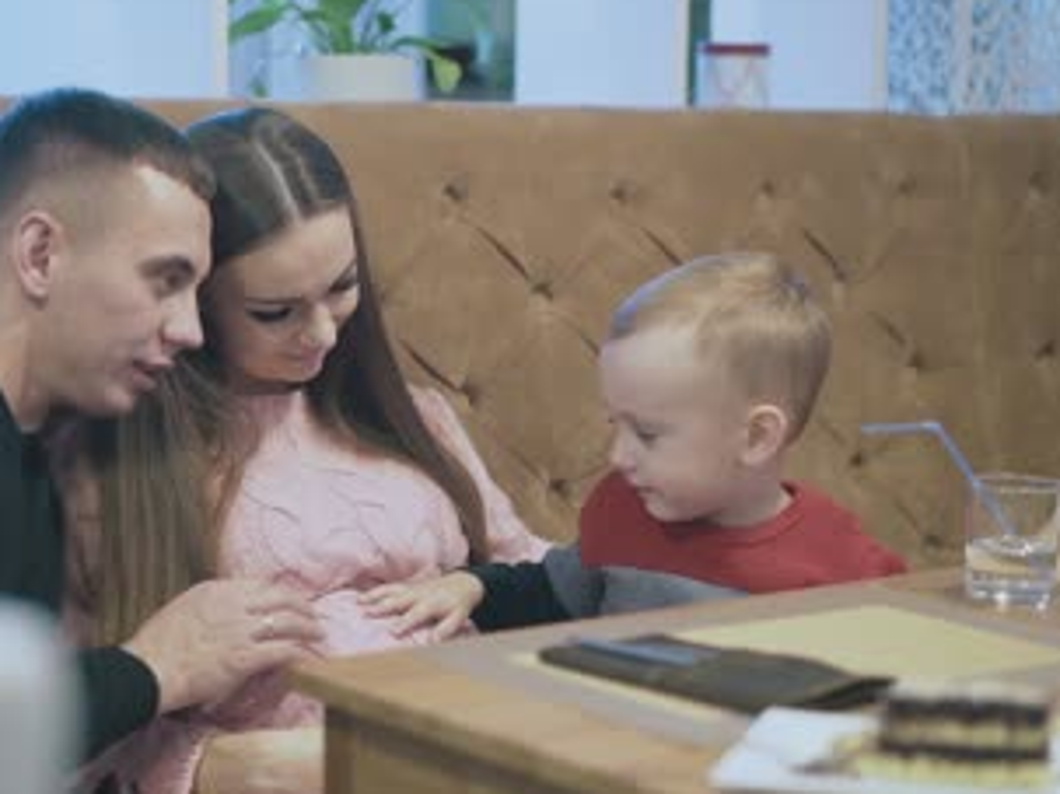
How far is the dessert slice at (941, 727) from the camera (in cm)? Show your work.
Opposite edges: (857, 752), (1051, 759)
True span ≈ 9.8 cm
Apparent span = √((1051 − 857)² + (759 − 752)²) = 194 px
Focal length ≈ 2120 px
Depth = focal length × true span ÷ apparent span = 2120 × 9.8 ÷ 194 = 107.1 cm
